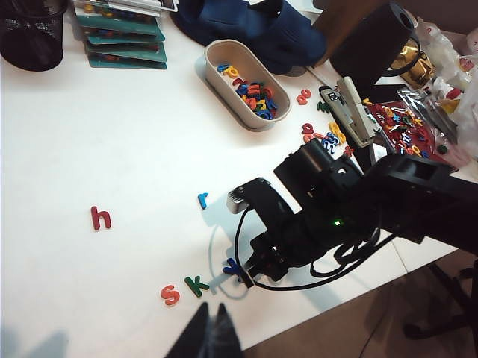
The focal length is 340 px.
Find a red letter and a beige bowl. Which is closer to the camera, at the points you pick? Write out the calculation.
Red letter: pixel (172, 296), depth ~ 43.8 cm
Beige bowl: pixel (231, 52), depth ~ 66.7 cm
Compare the depths: 43.8 < 66.7
Answer: red letter
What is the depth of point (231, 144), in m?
0.602
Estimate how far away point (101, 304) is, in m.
0.402
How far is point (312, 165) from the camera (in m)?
0.340
